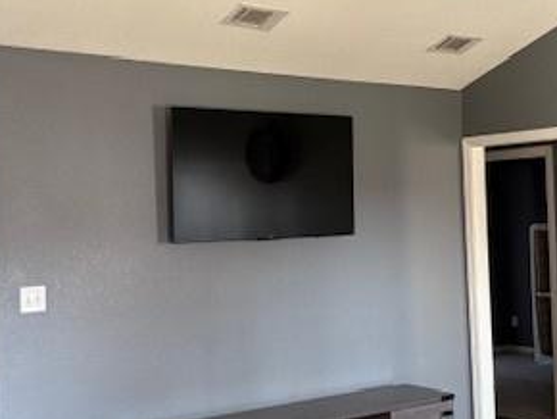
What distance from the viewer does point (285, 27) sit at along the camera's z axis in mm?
4780

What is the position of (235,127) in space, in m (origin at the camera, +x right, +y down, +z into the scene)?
(-0.22, -0.42, 4.88)

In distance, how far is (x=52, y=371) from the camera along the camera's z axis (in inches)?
174

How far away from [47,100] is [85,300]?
96 cm

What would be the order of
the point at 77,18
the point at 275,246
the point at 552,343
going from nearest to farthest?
1. the point at 77,18
2. the point at 275,246
3. the point at 552,343

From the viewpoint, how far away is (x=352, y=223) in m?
5.38

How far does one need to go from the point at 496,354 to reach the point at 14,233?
18.7 feet

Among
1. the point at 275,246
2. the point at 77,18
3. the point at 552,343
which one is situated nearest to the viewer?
the point at 77,18

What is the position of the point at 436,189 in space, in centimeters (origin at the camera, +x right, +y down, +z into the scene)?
(100, -13, 596)

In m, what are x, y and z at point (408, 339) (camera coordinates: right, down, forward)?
(0.79, 0.79, 5.77)

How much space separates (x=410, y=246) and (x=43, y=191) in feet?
7.84

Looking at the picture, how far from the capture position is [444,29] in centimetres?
522

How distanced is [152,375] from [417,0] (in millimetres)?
2325

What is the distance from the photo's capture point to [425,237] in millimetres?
5885

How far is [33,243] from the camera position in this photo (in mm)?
4366

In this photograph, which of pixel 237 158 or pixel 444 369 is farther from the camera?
pixel 444 369

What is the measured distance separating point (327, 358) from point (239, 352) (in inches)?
24.0

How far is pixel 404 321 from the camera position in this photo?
18.9 ft

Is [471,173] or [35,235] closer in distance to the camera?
[35,235]

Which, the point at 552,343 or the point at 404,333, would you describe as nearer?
the point at 404,333

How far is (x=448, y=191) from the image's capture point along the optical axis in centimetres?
603

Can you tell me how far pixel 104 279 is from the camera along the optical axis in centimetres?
458

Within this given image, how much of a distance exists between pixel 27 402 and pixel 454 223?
295 centimetres
